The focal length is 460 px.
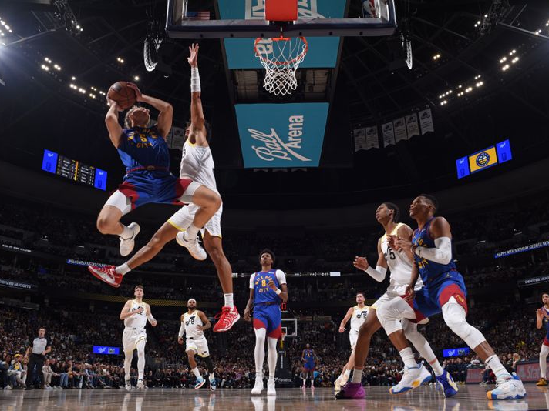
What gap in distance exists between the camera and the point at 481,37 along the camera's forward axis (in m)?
21.6

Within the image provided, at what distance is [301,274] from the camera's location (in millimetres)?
37122

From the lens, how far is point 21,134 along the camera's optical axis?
30.2 meters

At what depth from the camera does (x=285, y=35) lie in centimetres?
752

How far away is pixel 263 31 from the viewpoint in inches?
294

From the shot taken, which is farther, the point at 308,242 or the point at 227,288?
the point at 308,242

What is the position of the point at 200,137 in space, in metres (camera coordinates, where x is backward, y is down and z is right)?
(-6.04, -0.90, -0.97)

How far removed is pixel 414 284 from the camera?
5.78m

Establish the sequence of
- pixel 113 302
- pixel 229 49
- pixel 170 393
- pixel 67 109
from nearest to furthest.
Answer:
pixel 170 393
pixel 229 49
pixel 67 109
pixel 113 302

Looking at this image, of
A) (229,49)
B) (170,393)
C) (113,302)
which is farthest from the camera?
(113,302)

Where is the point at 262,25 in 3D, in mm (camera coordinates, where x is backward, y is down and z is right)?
(-7383, -2902, -192)

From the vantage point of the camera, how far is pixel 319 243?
41.0 metres

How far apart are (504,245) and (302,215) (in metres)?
15.9

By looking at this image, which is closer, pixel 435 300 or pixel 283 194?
pixel 435 300

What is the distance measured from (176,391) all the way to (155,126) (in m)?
8.43

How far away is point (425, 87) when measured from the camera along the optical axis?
27.4 m

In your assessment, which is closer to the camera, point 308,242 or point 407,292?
point 407,292

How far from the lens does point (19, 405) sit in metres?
4.36

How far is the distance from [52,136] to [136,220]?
33.0 feet

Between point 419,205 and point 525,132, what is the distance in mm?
29677

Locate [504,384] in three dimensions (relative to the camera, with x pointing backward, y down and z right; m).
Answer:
(-4.55, 1.77, 2.28)

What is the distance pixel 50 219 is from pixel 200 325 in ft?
91.1

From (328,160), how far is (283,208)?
2149cm
